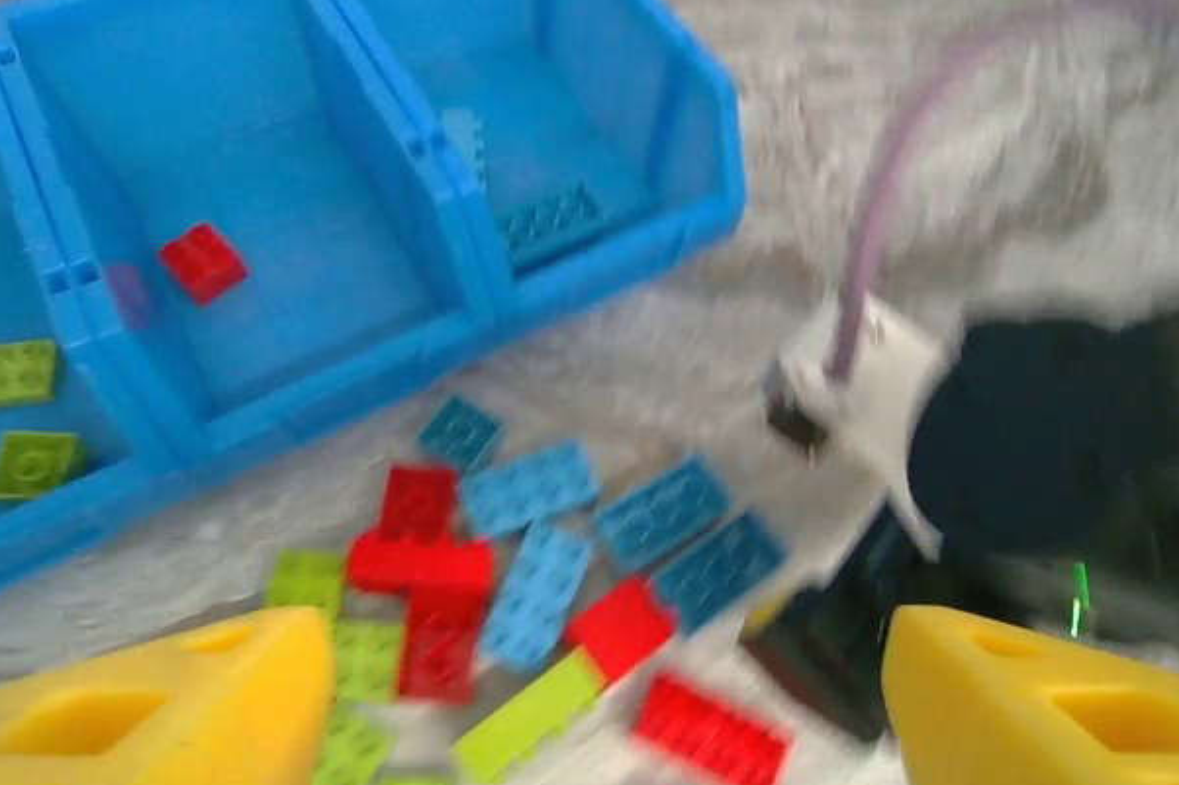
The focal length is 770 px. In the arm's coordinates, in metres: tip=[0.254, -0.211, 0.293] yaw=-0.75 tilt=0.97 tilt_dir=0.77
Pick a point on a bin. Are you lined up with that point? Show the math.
Bin: pixel (588, 280)
Spot straight below the gripper: (563, 756)
Error right in the image ≈ 0.006 m
Error up in the image ≈ 0.218 m
Image right, in the arm's axes = (cos(yaw), sin(yaw)) = (cos(-0.75), sin(-0.75)) = (0.732, -0.682)
Image up, in the arm's axes = (-sin(yaw), cos(yaw)) = (0.682, 0.732)
Move = error right × image right + error up × image up = 0.006 × (0.732, -0.682) + 0.218 × (0.682, 0.732) = (0.153, 0.155) m
Goal = tip + move = (0.254, -0.211) + (0.153, 0.155) = (0.407, -0.056) m
Length of the move = √(0.153² + 0.155²) = 0.218 m
Lined up (within 0.02 m)? 0.218 ≥ 0.02, so no
